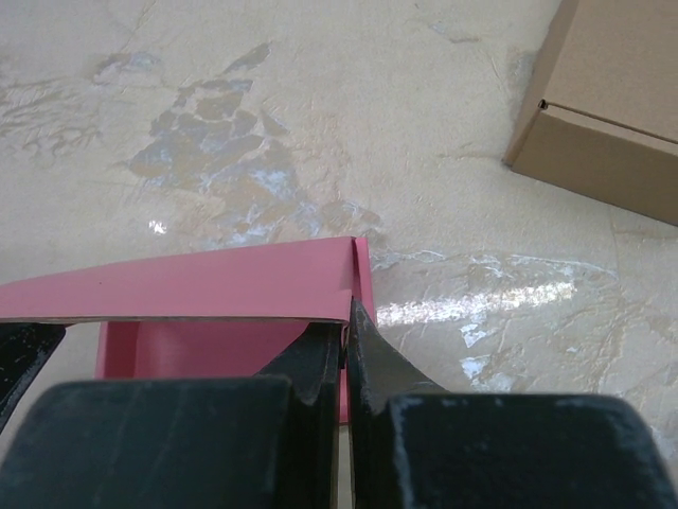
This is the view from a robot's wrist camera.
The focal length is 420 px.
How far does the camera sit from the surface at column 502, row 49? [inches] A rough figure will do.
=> 10
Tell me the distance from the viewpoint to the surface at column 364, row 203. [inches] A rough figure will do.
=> 9
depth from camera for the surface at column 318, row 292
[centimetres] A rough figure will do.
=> 12
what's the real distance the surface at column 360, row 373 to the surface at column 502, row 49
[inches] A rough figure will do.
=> 9
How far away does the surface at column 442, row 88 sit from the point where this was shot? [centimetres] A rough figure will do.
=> 24
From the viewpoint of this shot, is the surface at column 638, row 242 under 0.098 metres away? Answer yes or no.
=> no
